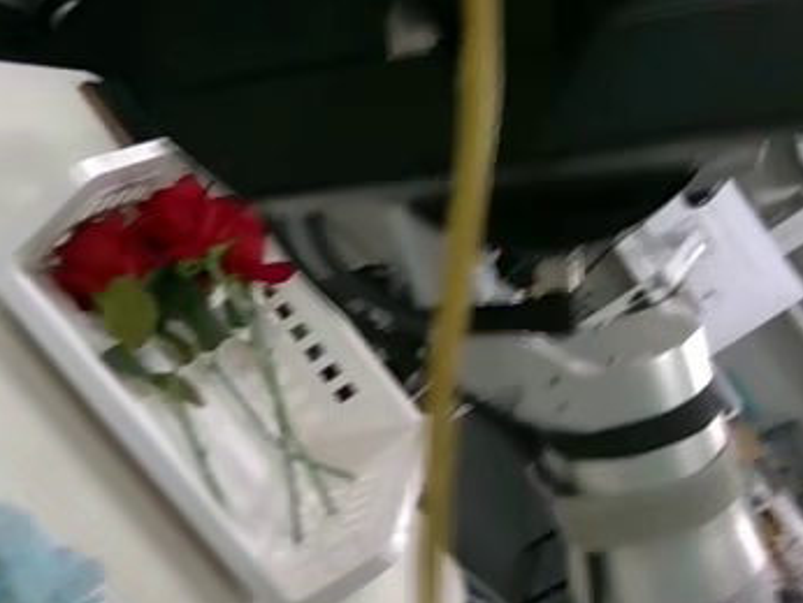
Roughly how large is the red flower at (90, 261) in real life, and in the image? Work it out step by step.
True span ≈ 7.0 cm
Edge pixels: (55, 282), (133, 237)
Span in pixels = √((133 − 55)² + (282 − 237)²) = 90 px
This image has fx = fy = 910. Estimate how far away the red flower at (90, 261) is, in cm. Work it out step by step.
Distance from the camera = focal length × true span ÷ span in pixels = 910 × 7.0 ÷ 90 = 70.8 cm
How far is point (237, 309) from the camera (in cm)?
79.9
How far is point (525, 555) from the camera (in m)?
3.298
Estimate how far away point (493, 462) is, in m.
3.600
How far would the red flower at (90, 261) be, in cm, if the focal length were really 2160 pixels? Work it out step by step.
Distance from the camera = focal length × true span ÷ span in pixels = 2160 × 7.0 ÷ 90 = 168.0 cm
